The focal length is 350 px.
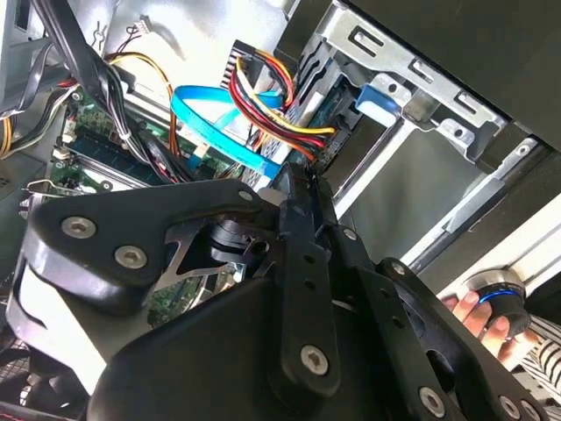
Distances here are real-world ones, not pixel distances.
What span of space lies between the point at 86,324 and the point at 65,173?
1.022 feet

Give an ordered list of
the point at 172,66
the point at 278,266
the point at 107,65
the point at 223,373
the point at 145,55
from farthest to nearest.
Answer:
the point at 172,66
the point at 145,55
the point at 107,65
the point at 278,266
the point at 223,373

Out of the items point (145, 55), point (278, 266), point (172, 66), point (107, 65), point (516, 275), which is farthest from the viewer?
point (516, 275)

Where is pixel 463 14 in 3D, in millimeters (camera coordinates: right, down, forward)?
(58, -61, 108)

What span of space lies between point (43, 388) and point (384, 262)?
34.4 cm

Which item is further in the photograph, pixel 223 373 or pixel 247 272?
pixel 247 272

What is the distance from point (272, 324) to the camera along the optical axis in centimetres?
7.2

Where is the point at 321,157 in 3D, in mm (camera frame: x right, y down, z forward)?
(18, -22, 149)

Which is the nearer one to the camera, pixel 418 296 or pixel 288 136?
pixel 418 296

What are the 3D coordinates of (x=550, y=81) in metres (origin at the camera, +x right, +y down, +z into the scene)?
(0.093, -0.044, 0.118)

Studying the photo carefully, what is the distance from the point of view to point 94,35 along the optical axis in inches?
8.58

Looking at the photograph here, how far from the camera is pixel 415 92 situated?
0.143 metres

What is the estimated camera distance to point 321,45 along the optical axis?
0.215 metres

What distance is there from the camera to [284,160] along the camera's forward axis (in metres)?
0.167

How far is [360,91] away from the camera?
14.4cm

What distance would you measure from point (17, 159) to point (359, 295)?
34.8cm

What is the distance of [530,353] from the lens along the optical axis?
0.660 m

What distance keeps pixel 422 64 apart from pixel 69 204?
0.117 meters

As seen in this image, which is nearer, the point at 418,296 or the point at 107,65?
the point at 418,296

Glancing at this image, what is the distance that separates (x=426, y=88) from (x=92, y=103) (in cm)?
26.7

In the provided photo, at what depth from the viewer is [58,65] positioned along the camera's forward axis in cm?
24.2

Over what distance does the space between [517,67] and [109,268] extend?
13.7cm

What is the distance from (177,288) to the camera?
0.407 metres
